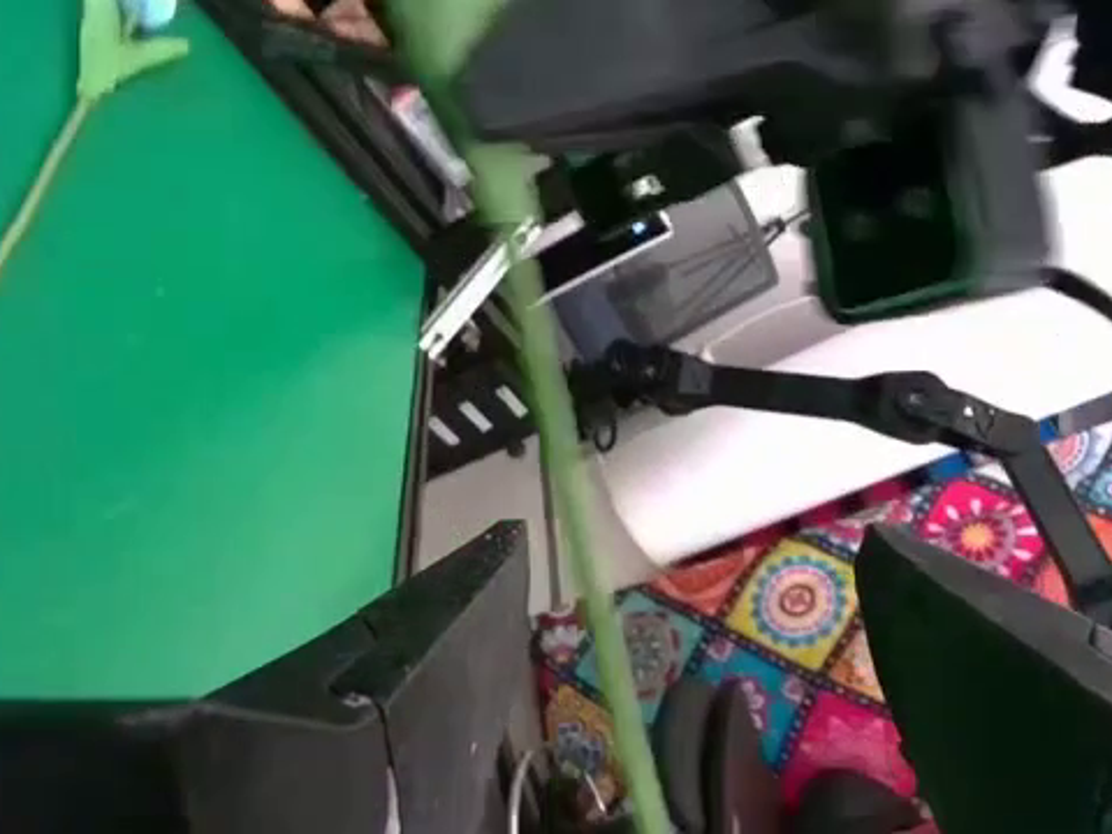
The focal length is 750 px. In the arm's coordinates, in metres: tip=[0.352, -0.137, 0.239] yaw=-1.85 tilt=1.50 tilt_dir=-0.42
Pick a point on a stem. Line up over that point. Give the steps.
Stem: pixel (17, 230)
Spot straight below the gripper: left of the image
Error right in the image ≈ -0.110 m (measured in the arm's xy plane; from this camera angle, the point appears right of the landing spot)
Error up in the image ≈ 0.231 m
Image right, in the arm's axes = (cos(yaw), sin(yaw)) = (cos(-1.85), sin(-1.85)) = (-0.276, -0.961)
Image up, in the arm's axes = (-sin(yaw), cos(yaw)) = (0.961, -0.276)
Move = error right · image right + error up · image up = -0.110 · (-0.276, -0.961) + 0.231 · (0.961, -0.276) = (0.252, 0.042) m
New position = tip + move = (0.352, -0.137) + (0.252, 0.042) = (0.604, -0.095) m
Length of the move = √(0.252² + 0.042²) = 0.255 m
Already lined up (within 0.02 m)? 0.255 ≥ 0.02, so no
